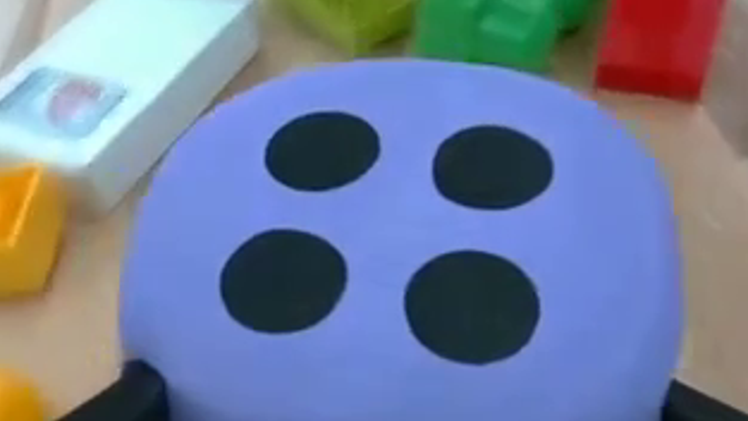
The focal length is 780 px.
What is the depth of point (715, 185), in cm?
21.5
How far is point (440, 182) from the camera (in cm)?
10.2
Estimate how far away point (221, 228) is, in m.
0.10
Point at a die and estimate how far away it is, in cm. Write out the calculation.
Position in the image: (402, 314)
Endpoints: (119, 319), (670, 380)
Size in the image = sqrt((670 - 119)^2 + (380 - 319)^2) = 554 px
Real size ≈ 6.9 cm
Depth = focal length * real size / size in the image = 780 * 6.9 / 554 = 9.7 cm
